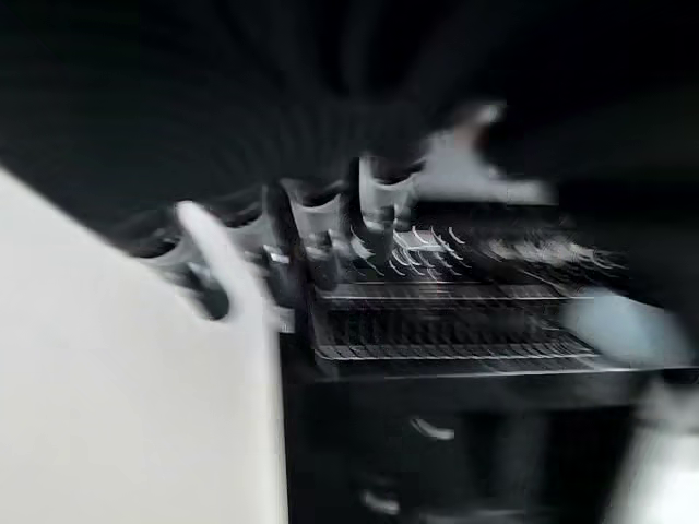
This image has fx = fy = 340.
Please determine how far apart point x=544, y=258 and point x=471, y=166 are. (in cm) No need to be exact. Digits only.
6
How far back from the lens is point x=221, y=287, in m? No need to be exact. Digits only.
0.14
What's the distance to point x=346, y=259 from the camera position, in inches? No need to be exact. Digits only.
5
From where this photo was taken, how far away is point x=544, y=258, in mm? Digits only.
155
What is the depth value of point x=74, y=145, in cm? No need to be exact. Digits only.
6
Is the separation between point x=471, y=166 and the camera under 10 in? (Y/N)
Y
